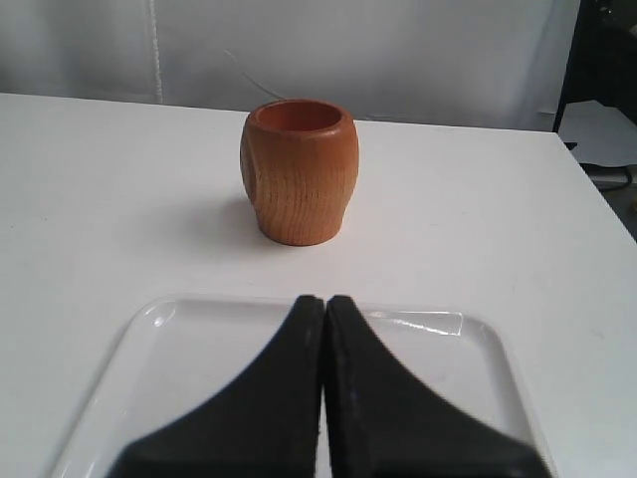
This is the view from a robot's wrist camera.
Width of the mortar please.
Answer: 100 mm
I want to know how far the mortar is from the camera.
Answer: 390 mm
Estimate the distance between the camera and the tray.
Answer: 349 mm
